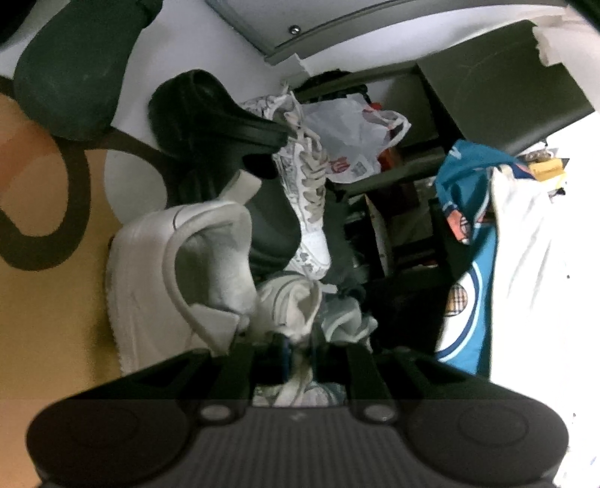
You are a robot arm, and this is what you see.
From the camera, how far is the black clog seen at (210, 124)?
around 22.6 cm
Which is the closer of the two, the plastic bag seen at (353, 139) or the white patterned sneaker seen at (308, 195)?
the white patterned sneaker
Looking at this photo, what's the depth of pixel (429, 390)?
around 6.5 cm
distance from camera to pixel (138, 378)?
around 6.9 cm
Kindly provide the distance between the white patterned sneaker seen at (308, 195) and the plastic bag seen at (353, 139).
around 26.0 cm
